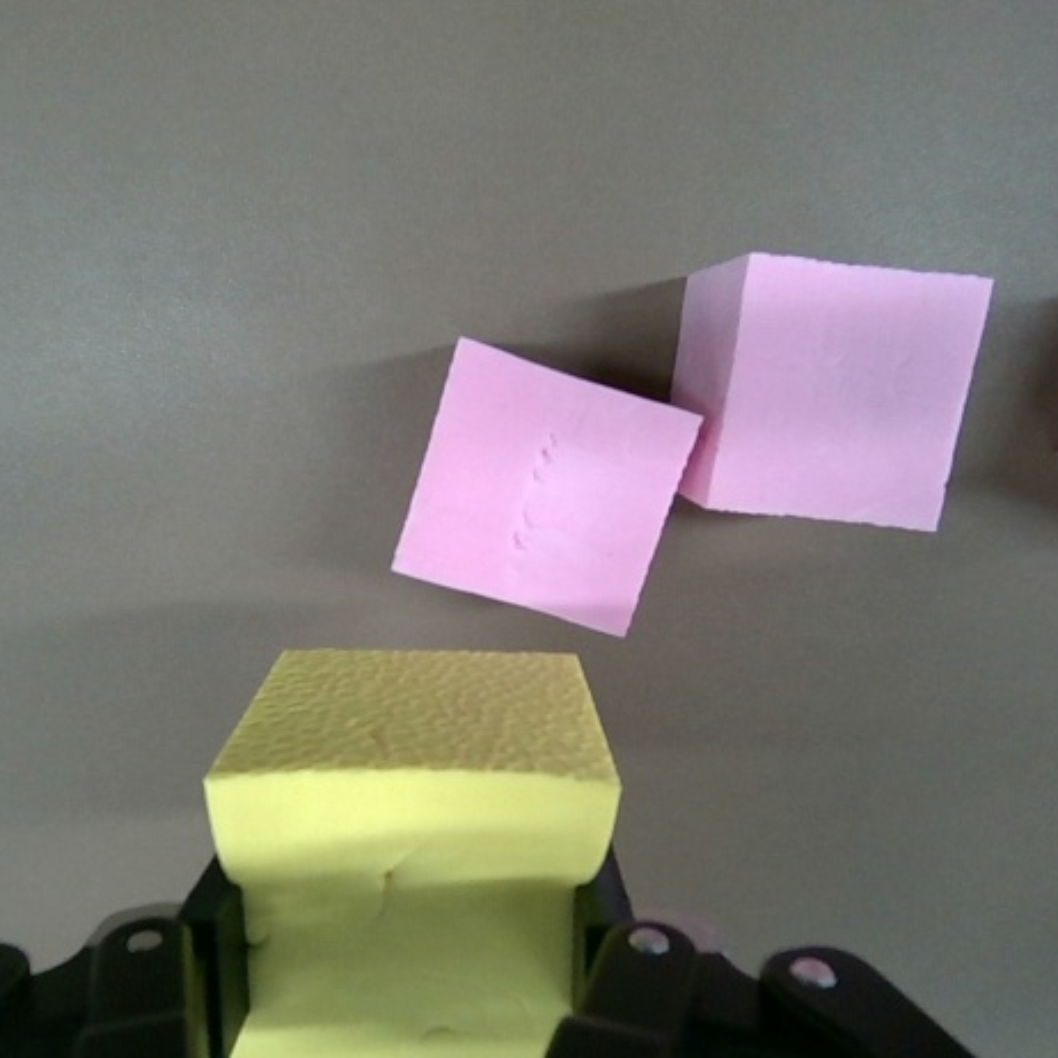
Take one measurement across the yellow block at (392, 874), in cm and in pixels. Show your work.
Real size ≈ 5.5 cm
Edge pixels: (230, 874), (591, 874)
Apparent size = 591 − 230 = 361 px
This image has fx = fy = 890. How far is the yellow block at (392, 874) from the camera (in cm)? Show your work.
Distance = focal length × real size / apparent size = 890 × 5.5 / 361 = 13.6 cm
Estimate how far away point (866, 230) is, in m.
0.265
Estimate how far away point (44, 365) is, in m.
0.271
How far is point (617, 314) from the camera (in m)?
0.270
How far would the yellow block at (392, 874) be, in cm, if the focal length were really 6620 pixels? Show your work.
Distance = focal length × real size / apparent size = 6620 × 5.5 / 361 = 100.9 cm
